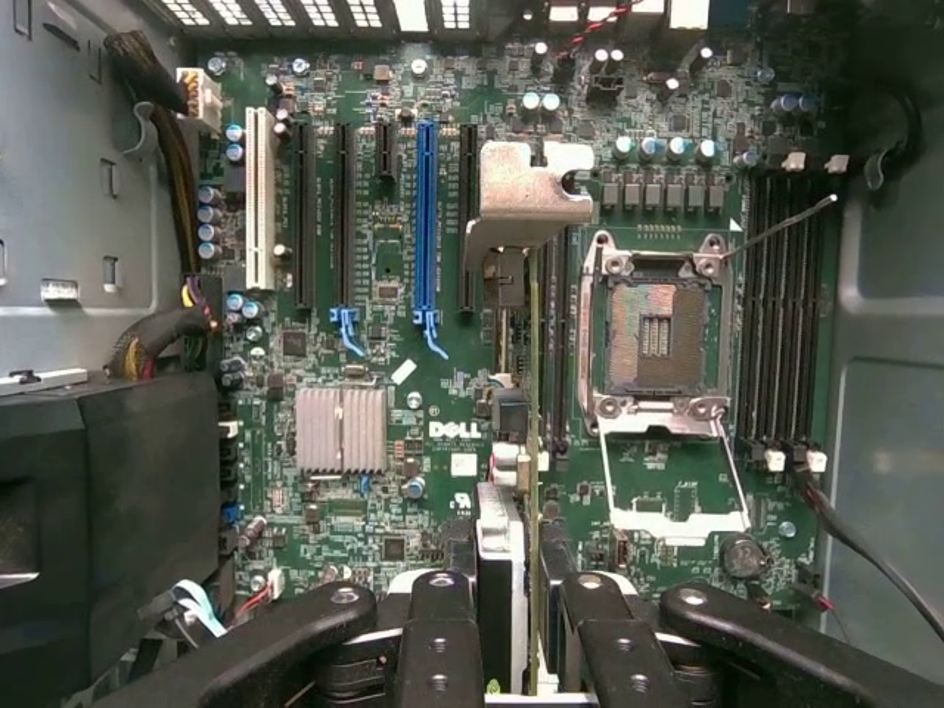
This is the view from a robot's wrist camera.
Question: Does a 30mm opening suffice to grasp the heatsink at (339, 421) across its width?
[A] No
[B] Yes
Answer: [A] No

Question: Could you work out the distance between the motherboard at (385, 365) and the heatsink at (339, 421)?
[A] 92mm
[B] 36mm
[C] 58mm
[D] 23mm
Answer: [B] 36mm

